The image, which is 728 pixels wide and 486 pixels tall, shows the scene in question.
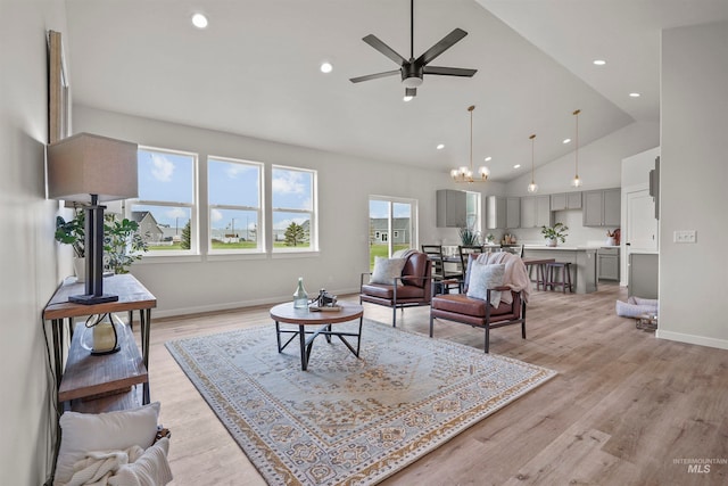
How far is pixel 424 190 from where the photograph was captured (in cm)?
844

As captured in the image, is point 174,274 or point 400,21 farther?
point 174,274

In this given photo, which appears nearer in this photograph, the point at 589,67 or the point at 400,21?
the point at 400,21

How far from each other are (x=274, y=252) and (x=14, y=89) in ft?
16.7

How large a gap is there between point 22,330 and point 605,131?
10.2 metres

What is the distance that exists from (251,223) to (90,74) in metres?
2.74

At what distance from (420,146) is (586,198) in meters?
4.78

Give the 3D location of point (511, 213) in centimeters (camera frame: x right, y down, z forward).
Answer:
(418, -84, 1026)

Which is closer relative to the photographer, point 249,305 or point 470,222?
point 249,305

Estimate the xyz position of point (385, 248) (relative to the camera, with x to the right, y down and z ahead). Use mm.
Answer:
(449, 121, 7711)

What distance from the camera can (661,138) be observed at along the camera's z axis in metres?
3.91

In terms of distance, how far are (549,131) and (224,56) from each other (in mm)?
6728

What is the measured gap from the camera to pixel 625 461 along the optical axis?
1834mm

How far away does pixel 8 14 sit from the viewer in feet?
3.12

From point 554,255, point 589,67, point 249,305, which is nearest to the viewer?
point 589,67

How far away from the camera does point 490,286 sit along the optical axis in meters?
3.67

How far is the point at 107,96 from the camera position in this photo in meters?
4.27

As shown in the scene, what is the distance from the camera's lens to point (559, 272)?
24.2 feet

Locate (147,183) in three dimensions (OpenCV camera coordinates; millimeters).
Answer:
(-2963, -809, 4945)

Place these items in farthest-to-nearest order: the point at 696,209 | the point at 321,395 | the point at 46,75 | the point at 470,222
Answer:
the point at 470,222 > the point at 696,209 > the point at 321,395 > the point at 46,75

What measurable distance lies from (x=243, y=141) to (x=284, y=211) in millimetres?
1283

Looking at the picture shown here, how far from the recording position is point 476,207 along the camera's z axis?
395 inches

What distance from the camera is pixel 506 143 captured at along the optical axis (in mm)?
7953
